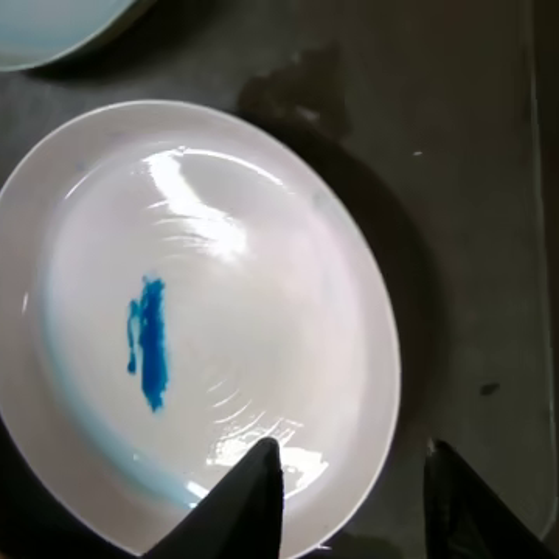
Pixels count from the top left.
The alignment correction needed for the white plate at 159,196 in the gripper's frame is 7.8 centimetres to the left and 1.8 centimetres up.
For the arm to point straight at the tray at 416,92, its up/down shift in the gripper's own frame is 5.8 centimetres up.
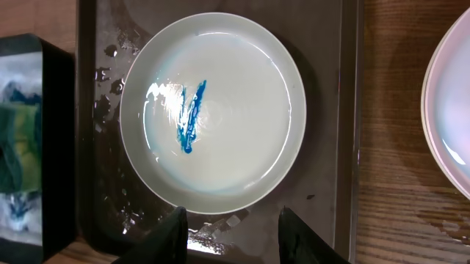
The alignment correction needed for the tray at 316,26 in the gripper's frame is 7.3 centimetres to the right and 6.9 centimetres up.
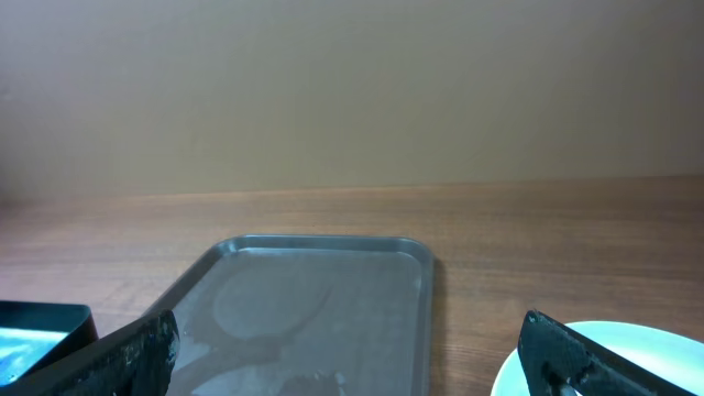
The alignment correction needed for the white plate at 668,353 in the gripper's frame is 22.3 centimetres to the right and 13.2 centimetres down.
